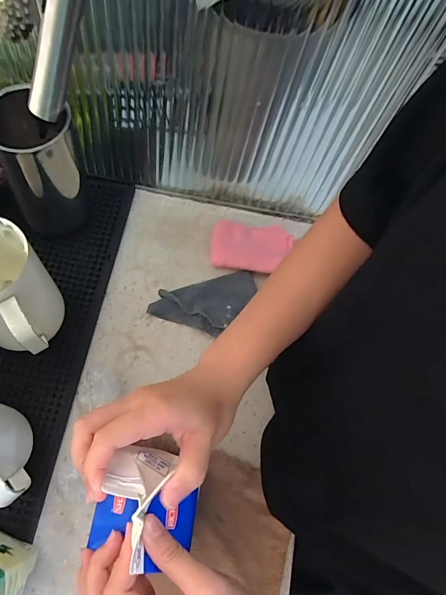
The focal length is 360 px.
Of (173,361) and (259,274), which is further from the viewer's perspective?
(259,274)

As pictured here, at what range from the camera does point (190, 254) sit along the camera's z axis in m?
0.449

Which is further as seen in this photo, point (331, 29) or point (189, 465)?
point (331, 29)

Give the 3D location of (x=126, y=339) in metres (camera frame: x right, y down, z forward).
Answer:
(-0.108, 0.048, 0.388)

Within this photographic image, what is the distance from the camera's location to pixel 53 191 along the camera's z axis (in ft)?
1.340

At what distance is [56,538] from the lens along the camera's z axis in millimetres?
278

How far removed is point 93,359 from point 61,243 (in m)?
0.150

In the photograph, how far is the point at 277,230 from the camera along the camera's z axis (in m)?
0.480

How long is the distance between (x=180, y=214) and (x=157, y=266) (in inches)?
3.15

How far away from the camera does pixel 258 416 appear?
1.215 feet

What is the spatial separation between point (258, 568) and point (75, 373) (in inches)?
10.14

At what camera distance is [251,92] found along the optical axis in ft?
1.322

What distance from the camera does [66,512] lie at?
0.292 meters

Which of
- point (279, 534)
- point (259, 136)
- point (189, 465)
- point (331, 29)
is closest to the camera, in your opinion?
point (189, 465)

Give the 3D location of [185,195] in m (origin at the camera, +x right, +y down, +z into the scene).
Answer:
(-0.053, -0.123, 0.491)

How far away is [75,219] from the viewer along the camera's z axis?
428mm

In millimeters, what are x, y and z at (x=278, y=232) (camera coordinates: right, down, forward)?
(61, -71, 475)

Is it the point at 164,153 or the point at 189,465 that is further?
the point at 164,153

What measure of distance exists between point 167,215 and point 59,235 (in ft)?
0.445

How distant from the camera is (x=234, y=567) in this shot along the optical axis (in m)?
0.286

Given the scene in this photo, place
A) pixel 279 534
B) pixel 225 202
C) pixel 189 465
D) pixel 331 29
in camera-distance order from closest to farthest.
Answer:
pixel 189 465 → pixel 279 534 → pixel 331 29 → pixel 225 202

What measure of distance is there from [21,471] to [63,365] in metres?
0.113

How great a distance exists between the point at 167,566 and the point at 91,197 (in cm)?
40.9
